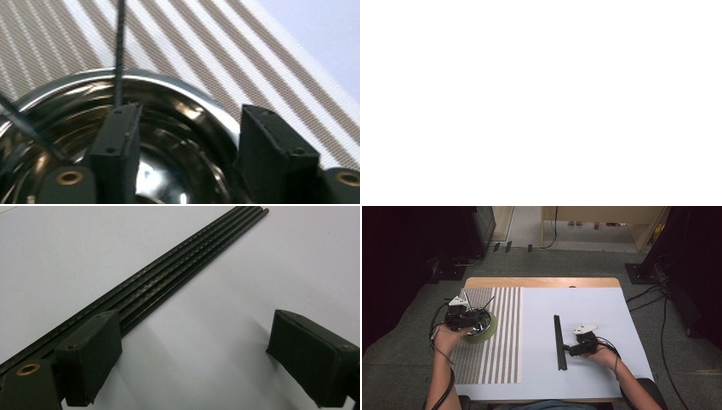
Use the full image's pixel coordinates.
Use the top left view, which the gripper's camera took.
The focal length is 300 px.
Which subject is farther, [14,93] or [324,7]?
[324,7]

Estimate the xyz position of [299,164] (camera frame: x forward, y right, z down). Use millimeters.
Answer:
(72, 28, 15)

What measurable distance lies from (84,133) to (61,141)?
0.044ft

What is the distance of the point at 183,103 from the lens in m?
0.158

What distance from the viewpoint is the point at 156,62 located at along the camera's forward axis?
22.7 cm

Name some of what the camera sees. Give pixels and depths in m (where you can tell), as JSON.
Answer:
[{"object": "shiny metal bowl", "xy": [79, 117], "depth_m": 0.160}, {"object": "black stick", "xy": [120, 29]}]

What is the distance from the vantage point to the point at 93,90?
0.508 ft

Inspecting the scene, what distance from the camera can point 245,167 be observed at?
9.9 centimetres

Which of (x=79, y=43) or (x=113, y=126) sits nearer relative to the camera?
(x=113, y=126)

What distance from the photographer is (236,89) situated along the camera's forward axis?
0.735 ft

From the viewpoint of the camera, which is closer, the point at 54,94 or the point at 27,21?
the point at 54,94

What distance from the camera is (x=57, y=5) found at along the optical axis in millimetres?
243

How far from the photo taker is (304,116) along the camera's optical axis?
22.0 centimetres

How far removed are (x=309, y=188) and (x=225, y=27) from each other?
19.9cm

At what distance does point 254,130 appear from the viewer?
0.092m

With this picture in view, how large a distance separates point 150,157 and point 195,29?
0.121m

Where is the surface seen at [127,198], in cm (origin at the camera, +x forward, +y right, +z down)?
(7.5, -1.4, 2.5)
